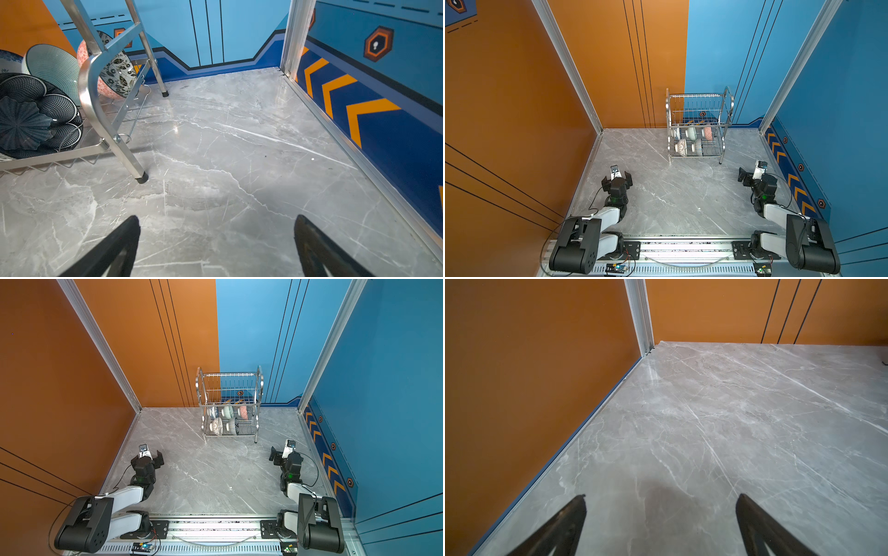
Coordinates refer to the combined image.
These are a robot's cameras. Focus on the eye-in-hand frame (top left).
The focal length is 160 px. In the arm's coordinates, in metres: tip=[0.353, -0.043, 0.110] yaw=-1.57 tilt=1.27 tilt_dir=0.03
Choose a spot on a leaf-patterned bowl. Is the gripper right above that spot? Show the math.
Leaf-patterned bowl: pixel (115, 71)
Where the gripper would land: (226, 260)
Offset right in the picture ≈ -0.224 m
Offset up in the picture ≈ 0.296 m
Picture right, in the arm's axes = (cos(yaw), sin(yaw)) = (cos(-1.57), sin(-1.57)) = (0.001, -1.000)
Picture up, in the arm's axes = (-sin(yaw), cos(yaw)) = (1.000, 0.001)
Move = offset right · picture right + offset up · picture up = -0.224 · (0.001, -1.000) + 0.296 · (1.000, 0.001) = (0.296, 0.224) m
New position = tip + move = (0.353, -0.043) + (0.296, 0.224) = (0.649, 0.181) m
Distance to move = √(0.296² + 0.224²) = 0.371 m
Lined up (within 0.02 m)? 0.371 ≥ 0.02, so no
